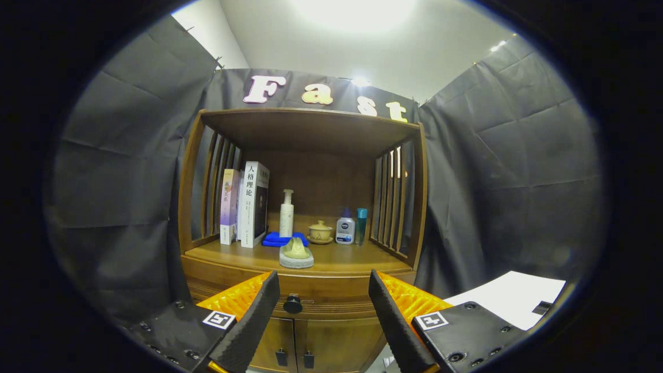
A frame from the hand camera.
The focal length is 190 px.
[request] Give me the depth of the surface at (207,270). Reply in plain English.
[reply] Along the camera's viewing axis, the surface at (207,270) is 29.9 cm out.
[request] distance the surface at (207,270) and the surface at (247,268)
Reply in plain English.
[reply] The surface at (207,270) and the surface at (247,268) are 9.8 cm apart.
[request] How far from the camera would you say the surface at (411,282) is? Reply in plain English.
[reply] The surface at (411,282) is at a depth of 33.7 cm.
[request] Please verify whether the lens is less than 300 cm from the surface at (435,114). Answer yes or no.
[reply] yes
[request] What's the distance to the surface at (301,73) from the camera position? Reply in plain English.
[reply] From the viewpoint of this photo, the surface at (301,73) is 117.3 cm away.
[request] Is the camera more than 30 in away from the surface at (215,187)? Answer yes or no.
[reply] no
